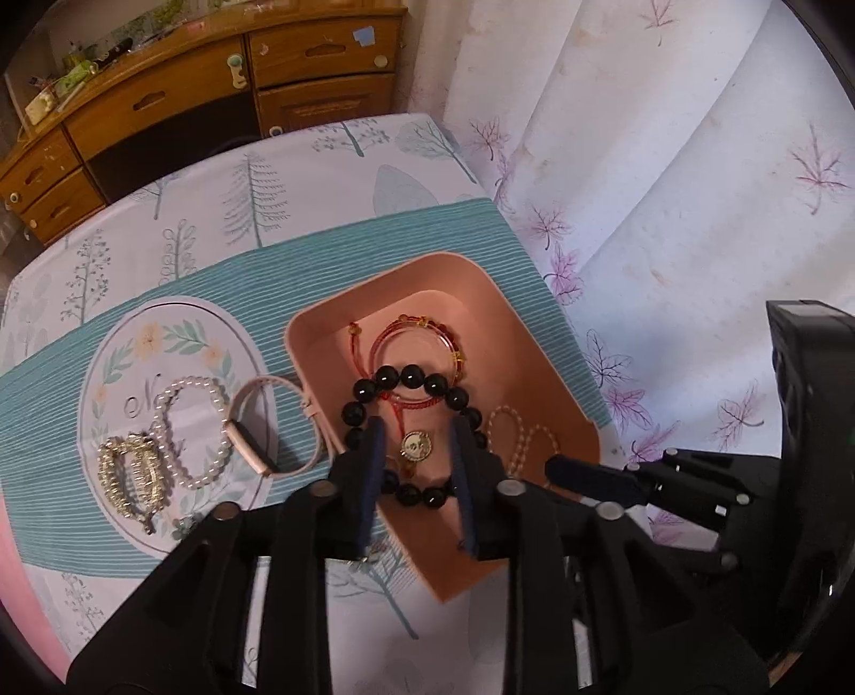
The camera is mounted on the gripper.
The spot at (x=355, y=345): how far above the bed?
0.0 inches.
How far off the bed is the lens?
8.3 inches.
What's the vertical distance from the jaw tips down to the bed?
3.1 inches.
